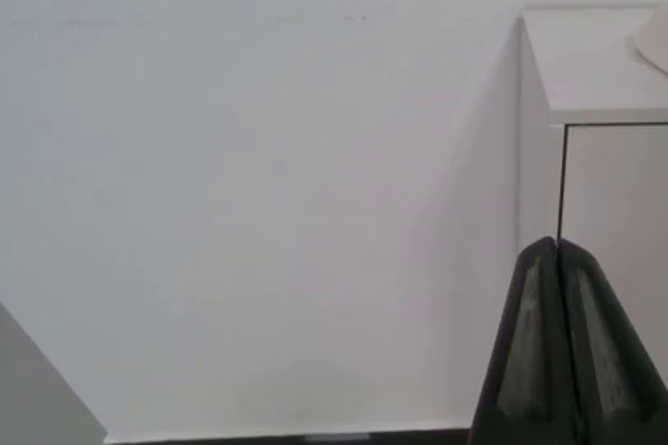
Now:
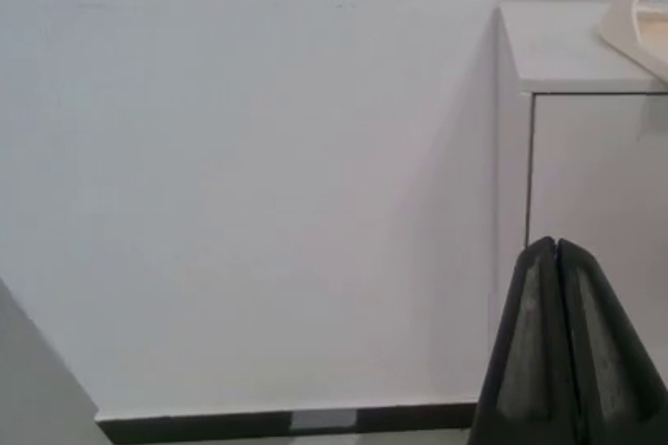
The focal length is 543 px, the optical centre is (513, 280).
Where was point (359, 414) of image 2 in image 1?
[373, 438]
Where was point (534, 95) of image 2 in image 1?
[567, 126]
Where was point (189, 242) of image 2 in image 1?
[193, 267]
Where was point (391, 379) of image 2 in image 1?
[406, 403]
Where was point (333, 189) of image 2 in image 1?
[343, 212]
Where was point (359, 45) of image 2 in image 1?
[369, 60]
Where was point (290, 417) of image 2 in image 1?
[302, 441]
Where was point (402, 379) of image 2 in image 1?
[418, 403]
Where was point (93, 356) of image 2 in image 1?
[99, 380]
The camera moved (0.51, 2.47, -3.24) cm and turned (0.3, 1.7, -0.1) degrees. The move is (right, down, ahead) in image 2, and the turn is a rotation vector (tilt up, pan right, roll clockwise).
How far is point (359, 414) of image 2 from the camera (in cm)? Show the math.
Same point in image 1: (373, 438)
Lens distortion: small
Corrected for the turn = (373, 438) rotated by (-0.3, -1.7, 0.1) degrees = (355, 442)
Disparity in y = 442 - 414 = 28 px
Pixels from centre = 442 - 280 = 162 px
Depth = (focal length * move down - pixels from centre * move ahead) / disparity = (543 * 2.47 - 162 * (-3.24)) / 28 = (1341.21 - (-524.88)) / 28 = 1866.09 / 28 = 66.6 cm
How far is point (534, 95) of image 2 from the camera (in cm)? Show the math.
Same point in image 1: (567, 126)
Lens distortion: small
Corrected for the turn = (567, 126) rotated by (-0.3, -1.7, 0.1) degrees = (551, 130)
Disparity in y = 130 - 95 = 35 px
Pixels from centre = 130 - 280 = -150 px
Depth = (focal length * move down - pixels from centre * move ahead) / disparity = (543 * 2.47 - (-150) * (-3.24)) / 35 = (1341.21 - 486) / 35 = 855.21 / 35 = 24.4 cm
